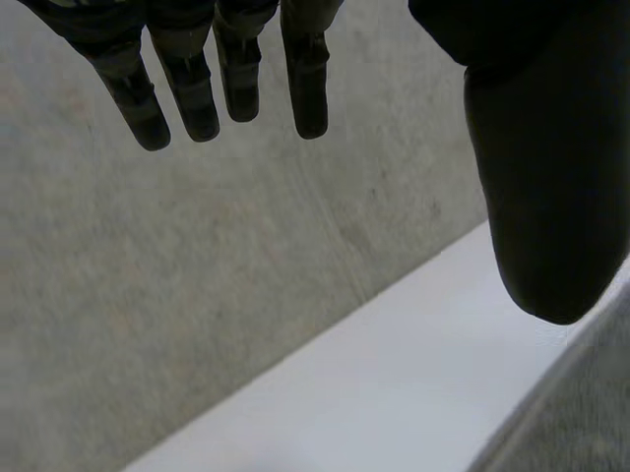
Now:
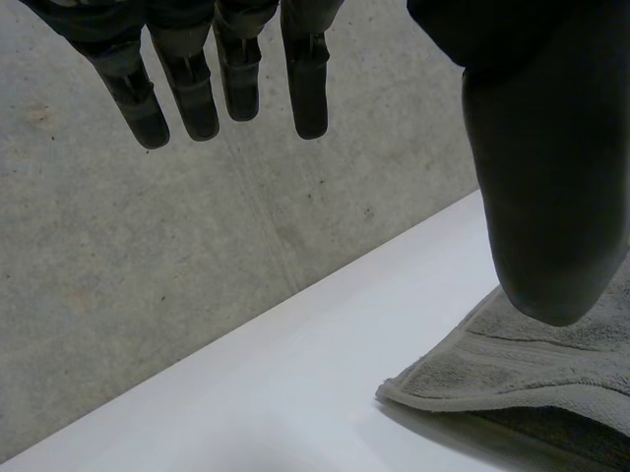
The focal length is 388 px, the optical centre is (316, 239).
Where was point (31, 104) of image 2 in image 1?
[63, 89]
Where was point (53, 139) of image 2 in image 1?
[90, 128]
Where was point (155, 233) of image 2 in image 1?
[207, 237]
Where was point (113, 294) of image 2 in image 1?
[162, 311]
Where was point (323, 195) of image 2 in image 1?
[387, 190]
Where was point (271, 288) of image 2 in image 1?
[337, 298]
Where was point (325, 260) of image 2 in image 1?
[393, 264]
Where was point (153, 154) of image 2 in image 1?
[201, 146]
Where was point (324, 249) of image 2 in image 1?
[391, 251]
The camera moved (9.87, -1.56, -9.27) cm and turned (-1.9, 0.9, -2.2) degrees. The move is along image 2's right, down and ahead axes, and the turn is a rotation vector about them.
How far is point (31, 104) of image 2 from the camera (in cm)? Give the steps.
Same point in image 1: (63, 89)
Lens distortion: small
With the camera's turn undone = (63, 89) rotated by (1.9, -0.9, 2.2) degrees = (57, 62)
Parallax in y = 62 − 104 = -42 px
Pixels from centre = 62 − 239 = -177 px
Depth = (focal length × move down − pixels from centre × move ahead) ÷ parallax = (388 × (-1.56) − (-177) × (-9.27)) ÷ (-42) = (-605.28 − 1640.79) ÷ (-42) = -2246.07 ÷ (-42) = 53.5 cm
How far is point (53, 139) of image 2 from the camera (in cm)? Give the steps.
Same point in image 1: (90, 128)
Lens distortion: small
With the camera's turn undone = (90, 128) rotated by (1.9, -0.9, 2.2) degrees = (84, 104)
Parallax in y = 104 − 139 = -35 px
Pixels from centre = 104 − 239 = -135 px
Depth = (focal length × move down − pixels from centre × move ahead) ÷ parallax = (388 × (-1.56) − (-135) × (-9.27)) ÷ (-35) = (-605.28 − 1251.45) ÷ (-35) = -1856.73 ÷ (-35) = 53.0 cm
